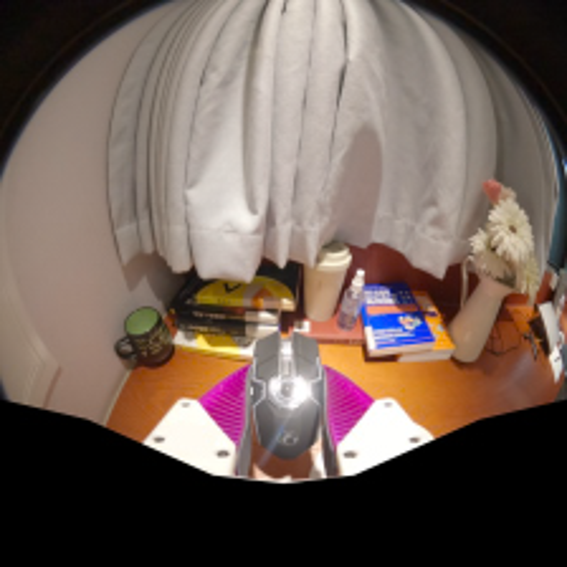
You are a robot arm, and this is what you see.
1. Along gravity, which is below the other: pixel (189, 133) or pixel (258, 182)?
Pixel (258, 182).
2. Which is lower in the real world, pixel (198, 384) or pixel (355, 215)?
Pixel (198, 384).
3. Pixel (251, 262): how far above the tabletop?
~0.220 meters.
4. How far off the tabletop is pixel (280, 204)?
~0.288 meters.
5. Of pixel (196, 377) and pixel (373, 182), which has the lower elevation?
Pixel (196, 377).
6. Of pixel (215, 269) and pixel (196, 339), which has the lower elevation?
Pixel (196, 339).
